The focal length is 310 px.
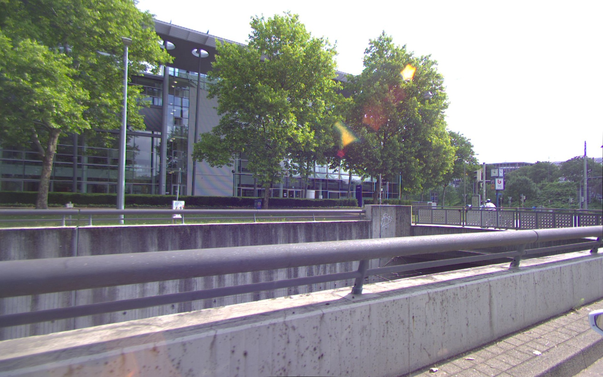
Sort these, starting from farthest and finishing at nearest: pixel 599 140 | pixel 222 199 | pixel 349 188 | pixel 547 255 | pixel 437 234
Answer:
1. pixel 349 188
2. pixel 599 140
3. pixel 222 199
4. pixel 437 234
5. pixel 547 255

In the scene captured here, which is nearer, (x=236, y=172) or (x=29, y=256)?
(x=29, y=256)

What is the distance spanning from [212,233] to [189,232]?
2.15 feet

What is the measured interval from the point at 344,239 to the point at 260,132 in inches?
575

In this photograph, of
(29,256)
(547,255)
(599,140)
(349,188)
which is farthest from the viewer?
(349,188)

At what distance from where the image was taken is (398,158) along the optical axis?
86.4 feet

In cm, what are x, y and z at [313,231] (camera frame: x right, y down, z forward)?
(33, 141, 1109)

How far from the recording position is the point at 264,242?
10.2 m

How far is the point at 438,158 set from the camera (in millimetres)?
30636

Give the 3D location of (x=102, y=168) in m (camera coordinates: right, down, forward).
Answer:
(-27.74, -3.00, 42.61)

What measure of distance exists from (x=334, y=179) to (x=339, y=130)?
3724 cm

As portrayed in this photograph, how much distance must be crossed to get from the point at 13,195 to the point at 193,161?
72.6ft

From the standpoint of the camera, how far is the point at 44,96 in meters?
14.2

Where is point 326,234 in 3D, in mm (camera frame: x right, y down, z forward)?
(853, 1549, 11470)

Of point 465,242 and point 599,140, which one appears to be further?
point 599,140

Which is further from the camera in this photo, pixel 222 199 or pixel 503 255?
pixel 222 199

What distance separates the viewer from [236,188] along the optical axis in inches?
1727

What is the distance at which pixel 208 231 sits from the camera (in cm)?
928

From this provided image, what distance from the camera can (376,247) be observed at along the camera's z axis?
12739 millimetres

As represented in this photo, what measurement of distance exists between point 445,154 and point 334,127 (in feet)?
41.3

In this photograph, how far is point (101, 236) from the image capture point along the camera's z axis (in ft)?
25.8

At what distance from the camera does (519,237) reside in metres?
11.5

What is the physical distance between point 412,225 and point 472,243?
2.68 meters
